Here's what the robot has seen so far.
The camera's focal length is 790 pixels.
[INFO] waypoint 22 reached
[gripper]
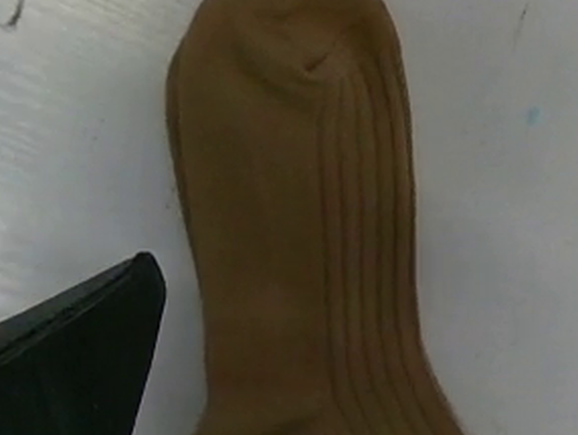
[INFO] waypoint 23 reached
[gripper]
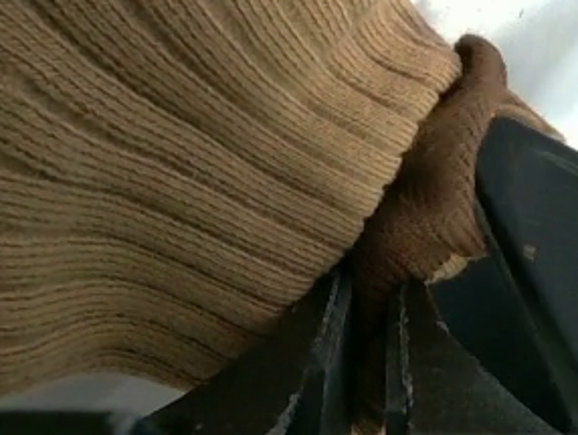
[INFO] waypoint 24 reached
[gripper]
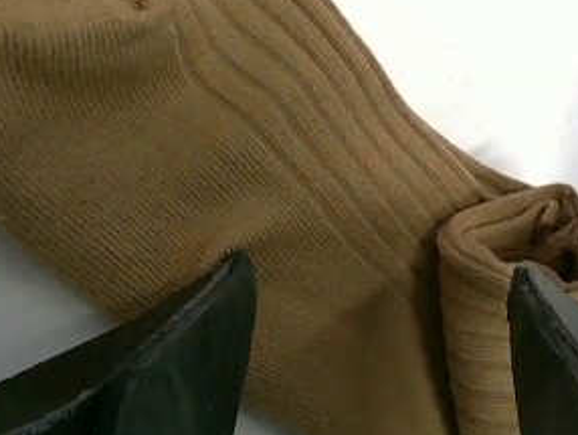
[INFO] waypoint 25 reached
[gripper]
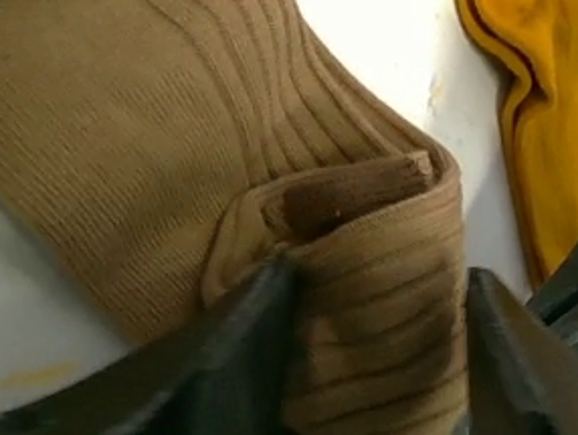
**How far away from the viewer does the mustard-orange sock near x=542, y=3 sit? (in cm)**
26.5 cm

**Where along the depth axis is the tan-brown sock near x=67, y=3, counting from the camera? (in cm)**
13.4 cm

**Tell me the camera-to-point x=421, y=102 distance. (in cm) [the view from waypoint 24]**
20.1 cm

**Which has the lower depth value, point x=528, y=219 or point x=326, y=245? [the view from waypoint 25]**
Point x=326, y=245

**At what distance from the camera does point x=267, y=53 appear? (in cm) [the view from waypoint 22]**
24.3 cm

